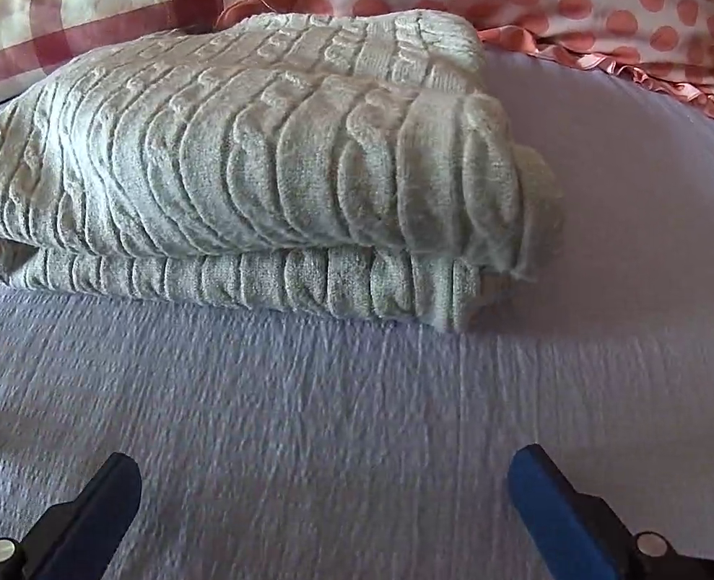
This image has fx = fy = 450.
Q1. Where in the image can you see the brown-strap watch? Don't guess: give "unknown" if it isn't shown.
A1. unknown

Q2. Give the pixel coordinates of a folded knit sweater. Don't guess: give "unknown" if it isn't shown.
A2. (x=248, y=175)

